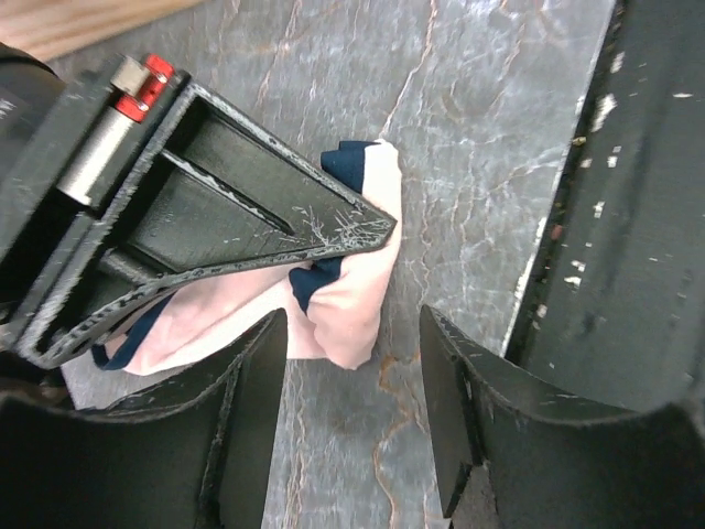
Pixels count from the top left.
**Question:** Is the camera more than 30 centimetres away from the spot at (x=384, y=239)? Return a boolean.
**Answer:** false

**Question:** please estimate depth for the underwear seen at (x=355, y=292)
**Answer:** Its depth is about 15.4 centimetres.

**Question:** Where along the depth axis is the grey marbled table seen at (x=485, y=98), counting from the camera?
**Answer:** The grey marbled table seen at (x=485, y=98) sits about 16.6 centimetres away.

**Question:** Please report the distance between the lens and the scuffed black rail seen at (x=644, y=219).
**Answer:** It's about 14.0 centimetres away.

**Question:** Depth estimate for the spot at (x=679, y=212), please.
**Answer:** 13.6 centimetres or so.

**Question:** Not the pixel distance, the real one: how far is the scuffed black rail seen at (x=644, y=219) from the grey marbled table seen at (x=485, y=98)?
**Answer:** I get 7.2 centimetres.

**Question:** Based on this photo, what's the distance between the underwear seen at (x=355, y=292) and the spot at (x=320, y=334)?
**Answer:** I'd say 2.2 centimetres.

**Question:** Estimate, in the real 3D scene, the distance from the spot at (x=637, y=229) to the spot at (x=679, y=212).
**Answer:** ~1.3 centimetres

